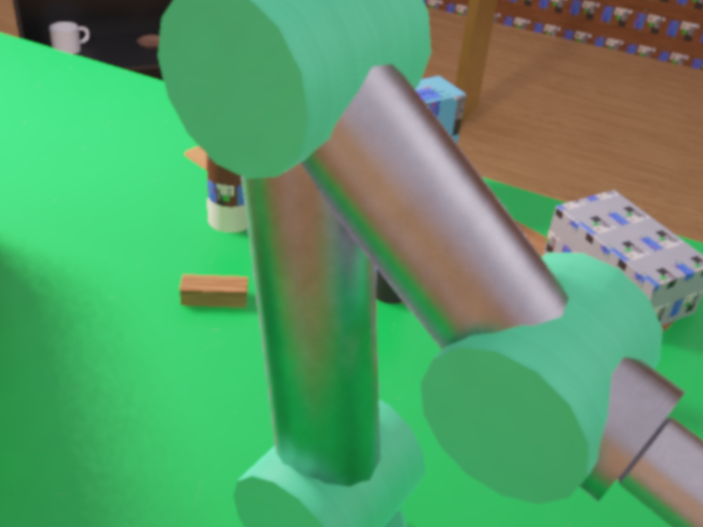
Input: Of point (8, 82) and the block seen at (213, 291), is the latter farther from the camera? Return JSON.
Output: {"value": false}
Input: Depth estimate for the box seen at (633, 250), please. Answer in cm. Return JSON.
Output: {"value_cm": 97.5}
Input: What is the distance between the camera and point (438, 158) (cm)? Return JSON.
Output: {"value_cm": 44.6}
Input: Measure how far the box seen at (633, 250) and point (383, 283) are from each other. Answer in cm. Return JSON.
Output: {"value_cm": 30.3}
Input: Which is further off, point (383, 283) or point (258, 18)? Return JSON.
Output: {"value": "point (383, 283)"}
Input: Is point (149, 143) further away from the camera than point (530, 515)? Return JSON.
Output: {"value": true}
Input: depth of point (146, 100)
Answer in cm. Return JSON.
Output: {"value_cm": 134.6}
